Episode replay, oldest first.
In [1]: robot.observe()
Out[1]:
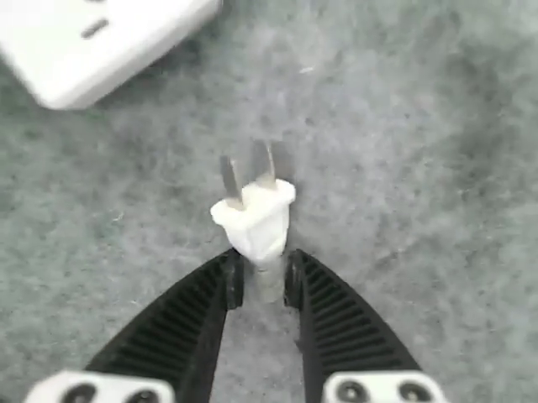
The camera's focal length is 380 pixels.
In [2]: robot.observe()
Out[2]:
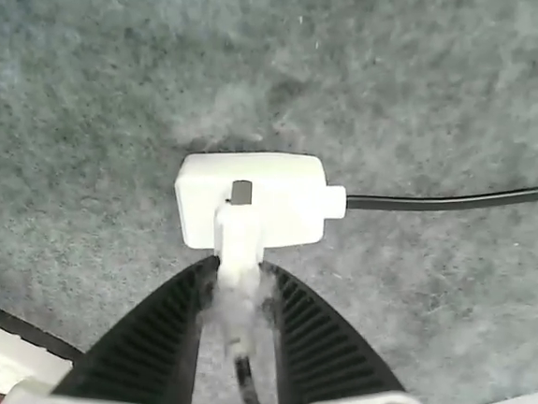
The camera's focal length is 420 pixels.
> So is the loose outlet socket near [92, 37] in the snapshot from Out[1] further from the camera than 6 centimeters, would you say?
yes
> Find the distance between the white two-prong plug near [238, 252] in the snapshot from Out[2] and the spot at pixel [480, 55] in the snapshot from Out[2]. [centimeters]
That's roughly 8.9 centimeters.
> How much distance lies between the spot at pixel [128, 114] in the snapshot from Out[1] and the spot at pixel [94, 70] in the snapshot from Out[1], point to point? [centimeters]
Around 2.5 centimeters.
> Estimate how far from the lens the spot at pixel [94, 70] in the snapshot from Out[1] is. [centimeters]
That's 8.3 centimeters.
